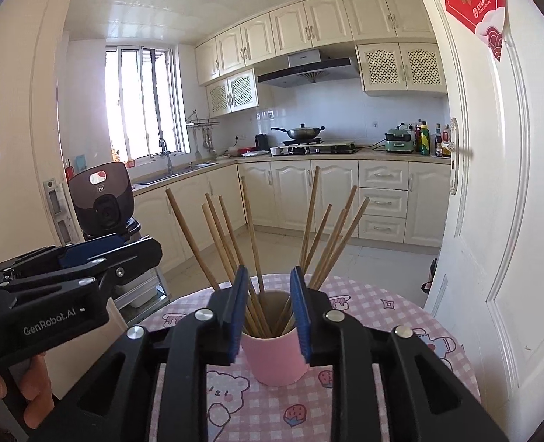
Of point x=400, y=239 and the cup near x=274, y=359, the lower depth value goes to the cup near x=274, y=359.
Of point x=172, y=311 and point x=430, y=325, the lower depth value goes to point x=430, y=325.
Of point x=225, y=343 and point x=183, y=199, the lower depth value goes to point x=225, y=343.
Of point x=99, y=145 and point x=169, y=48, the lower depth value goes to point x=99, y=145.
